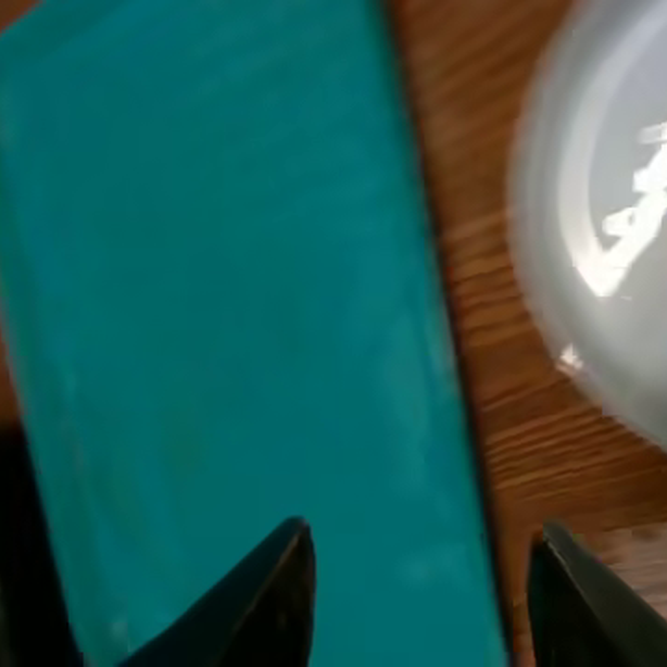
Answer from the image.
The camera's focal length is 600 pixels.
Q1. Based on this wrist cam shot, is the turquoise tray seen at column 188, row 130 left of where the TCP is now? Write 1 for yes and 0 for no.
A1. 1

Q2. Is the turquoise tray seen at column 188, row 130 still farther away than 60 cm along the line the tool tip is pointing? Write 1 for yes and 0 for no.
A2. 0

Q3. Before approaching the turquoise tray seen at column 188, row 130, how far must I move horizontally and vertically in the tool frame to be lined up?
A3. left 12.1 cm, then up 3.7 cm

